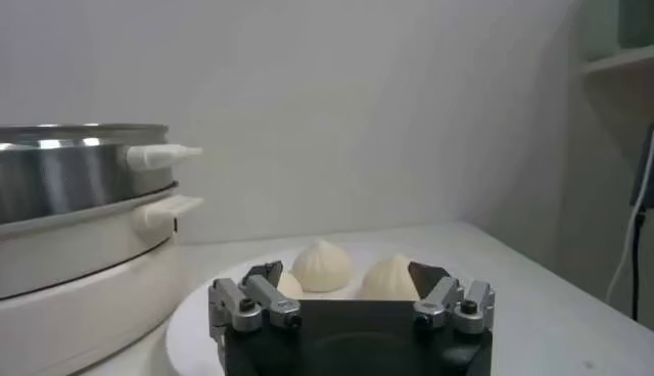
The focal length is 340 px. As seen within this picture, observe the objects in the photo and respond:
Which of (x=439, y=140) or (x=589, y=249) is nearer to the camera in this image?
(x=439, y=140)

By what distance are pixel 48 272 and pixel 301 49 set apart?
506 mm

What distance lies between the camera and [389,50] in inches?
24.65

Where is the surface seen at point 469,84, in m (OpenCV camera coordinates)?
(0.269, -0.208, 0.654)

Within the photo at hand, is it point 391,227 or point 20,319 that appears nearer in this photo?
point 20,319

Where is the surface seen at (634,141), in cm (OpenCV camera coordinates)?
(64.2, -10.7, 71.2)

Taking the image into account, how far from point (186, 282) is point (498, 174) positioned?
61.5cm

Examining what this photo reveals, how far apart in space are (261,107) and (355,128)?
7.16 inches

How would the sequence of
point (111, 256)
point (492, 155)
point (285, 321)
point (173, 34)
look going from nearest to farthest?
point (285, 321), point (111, 256), point (173, 34), point (492, 155)

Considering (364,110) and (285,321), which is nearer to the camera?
(285,321)

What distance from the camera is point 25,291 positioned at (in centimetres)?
26.8

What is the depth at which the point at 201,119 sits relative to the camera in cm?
63.7

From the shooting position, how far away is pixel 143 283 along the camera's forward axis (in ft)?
1.11

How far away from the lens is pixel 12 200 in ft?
0.83

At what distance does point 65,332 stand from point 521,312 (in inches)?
16.81

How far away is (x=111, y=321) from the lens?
1.017ft

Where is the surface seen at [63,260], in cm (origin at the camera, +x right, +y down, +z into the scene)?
(-22.5, 5.7, 28.3)

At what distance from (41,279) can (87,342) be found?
69 millimetres

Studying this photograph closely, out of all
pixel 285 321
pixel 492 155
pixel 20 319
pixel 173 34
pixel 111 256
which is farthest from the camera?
pixel 492 155

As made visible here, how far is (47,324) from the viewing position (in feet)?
0.90

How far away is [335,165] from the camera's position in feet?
2.17

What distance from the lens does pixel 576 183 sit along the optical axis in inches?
28.35

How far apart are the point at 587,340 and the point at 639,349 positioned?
0.04m
